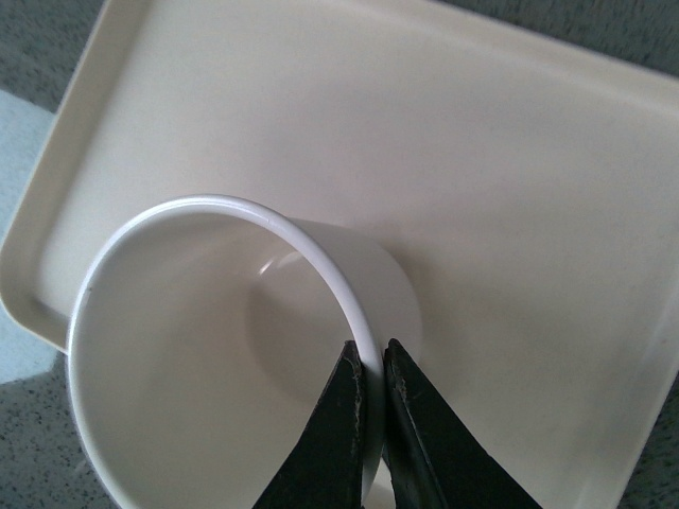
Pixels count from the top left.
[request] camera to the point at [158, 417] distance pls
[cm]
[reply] 13.0 centimetres
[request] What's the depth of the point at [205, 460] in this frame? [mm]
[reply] 130 millimetres
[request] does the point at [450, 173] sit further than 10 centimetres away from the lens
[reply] yes
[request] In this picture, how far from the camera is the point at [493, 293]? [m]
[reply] 0.185 metres
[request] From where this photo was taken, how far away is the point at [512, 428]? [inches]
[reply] 7.1 inches
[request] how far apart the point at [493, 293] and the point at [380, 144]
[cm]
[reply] 8.5 centimetres
